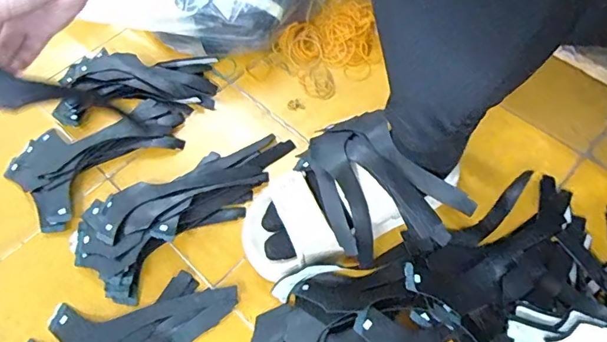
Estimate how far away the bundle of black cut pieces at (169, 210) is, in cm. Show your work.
Edge pixels: (105, 295), (290, 141)
Real size ≈ 27.4 cm
Apparent size = √((290 - 105)² + (295 - 141)²) = 241 px
Focal length ≈ 470 px
Distance from the camera = focal length · real size / apparent size = 470 · 27.4 / 241 = 53.4 cm
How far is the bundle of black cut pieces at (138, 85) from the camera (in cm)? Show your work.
Edge pixels: (57, 105), (217, 89)
Real size ≈ 21.9 cm
Apparent size = √((217 - 57)² + (105 - 89)²) = 161 px
Distance from the camera = focal length · real size / apparent size = 470 · 21.9 / 161 = 63.9 cm
